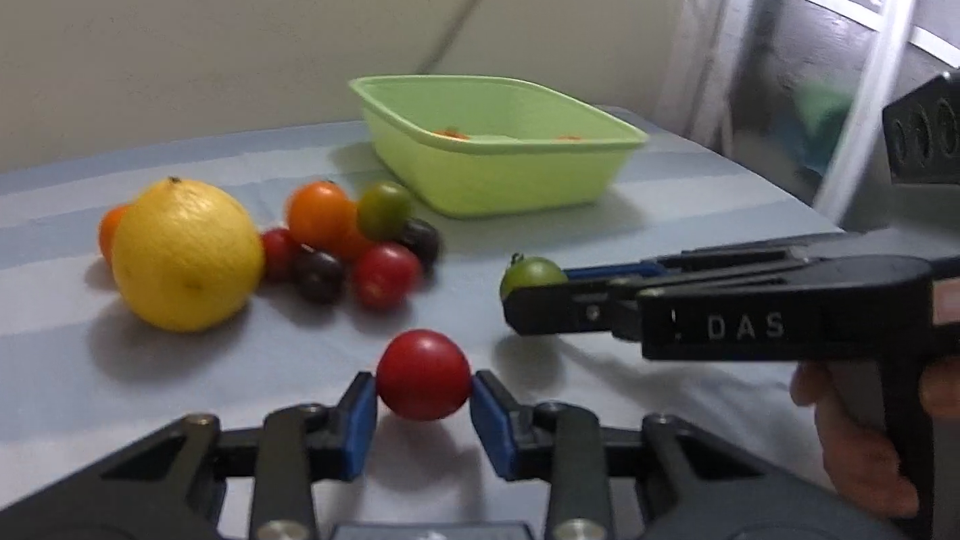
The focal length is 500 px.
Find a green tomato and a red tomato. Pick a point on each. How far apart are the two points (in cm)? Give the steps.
Green tomato: pixel (383, 213), depth ≈ 21.7 cm
Red tomato: pixel (387, 274), depth ≈ 20.9 cm
Offset across the image ≈ 2.6 cm
Depth offset = 21.7 - 20.9 = 0.8 cm
Straight-line distance = √(offset across the image² + depth offset²) = √(2.6² + 0.8²) = 2.7 cm
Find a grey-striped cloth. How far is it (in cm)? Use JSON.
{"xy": [15, 368], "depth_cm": 15.7}
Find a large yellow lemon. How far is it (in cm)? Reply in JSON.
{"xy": [188, 255], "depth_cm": 16.8}
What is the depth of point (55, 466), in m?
0.129
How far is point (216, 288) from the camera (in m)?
0.178
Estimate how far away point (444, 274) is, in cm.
25.3
